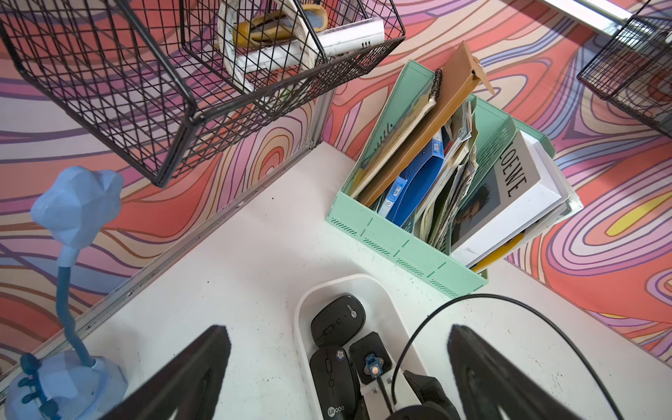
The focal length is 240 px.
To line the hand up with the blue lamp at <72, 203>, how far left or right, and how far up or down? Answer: You'd go 16.0 cm left and 2.5 cm up.
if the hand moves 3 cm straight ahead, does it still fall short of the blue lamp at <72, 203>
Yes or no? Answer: yes
